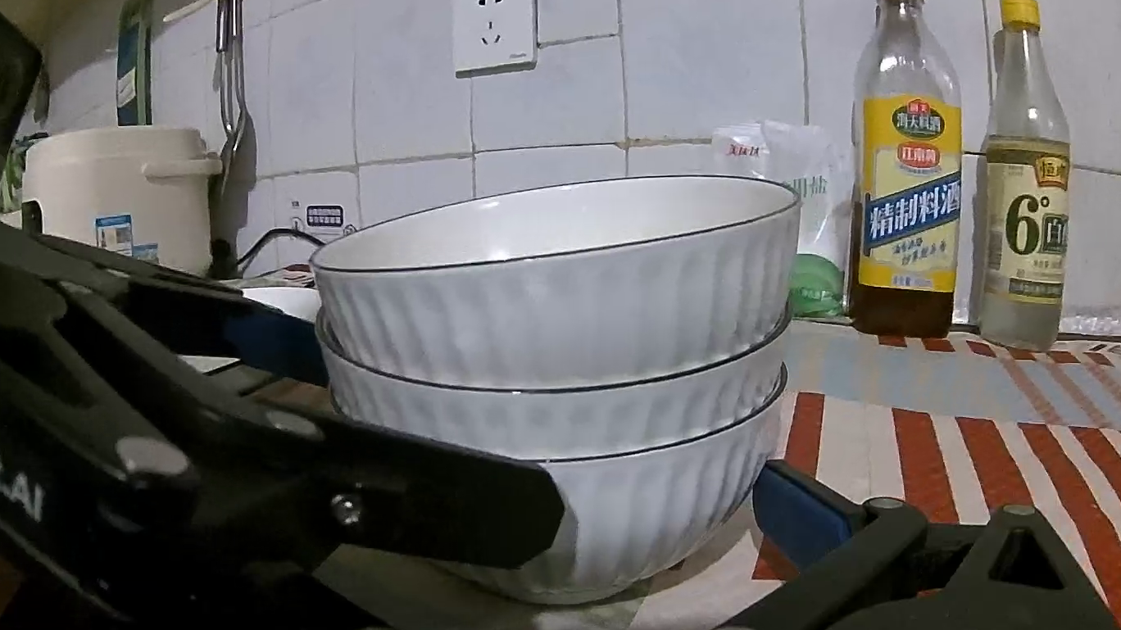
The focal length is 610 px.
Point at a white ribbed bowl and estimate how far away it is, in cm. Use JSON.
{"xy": [610, 281], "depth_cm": 9.2}
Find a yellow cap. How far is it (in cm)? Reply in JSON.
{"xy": [1020, 11], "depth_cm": 28.6}
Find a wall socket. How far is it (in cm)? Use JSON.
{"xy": [492, 7], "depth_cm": 50.7}
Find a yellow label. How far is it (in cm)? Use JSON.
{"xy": [911, 133], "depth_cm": 33.7}
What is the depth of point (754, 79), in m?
0.434
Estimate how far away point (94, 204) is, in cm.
52.0
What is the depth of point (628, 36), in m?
0.468
